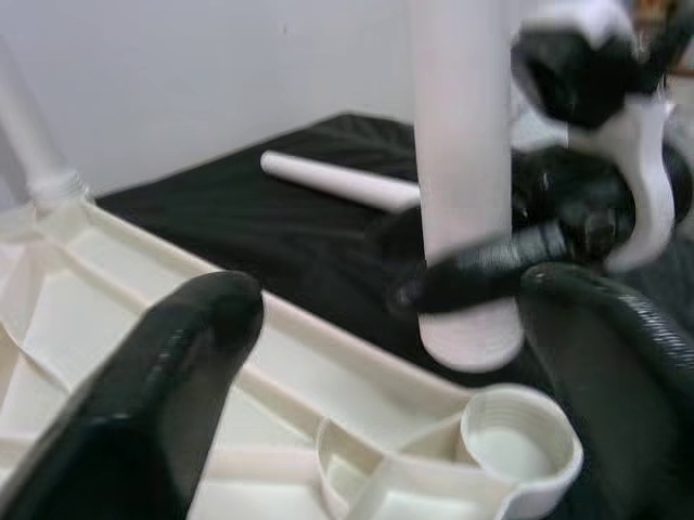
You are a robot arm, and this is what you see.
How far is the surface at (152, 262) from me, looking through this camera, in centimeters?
It's about 35.3 centimeters away.
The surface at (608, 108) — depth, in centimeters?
The camera is 15.5 centimeters from the surface at (608, 108).
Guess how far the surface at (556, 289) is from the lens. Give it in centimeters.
I'd say 8.7 centimeters.
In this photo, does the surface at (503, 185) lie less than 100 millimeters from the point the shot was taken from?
no
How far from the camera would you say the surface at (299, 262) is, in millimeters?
Somewhere near 359 millimeters.
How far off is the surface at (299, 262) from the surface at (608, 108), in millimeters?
Approximately 250 millimeters.
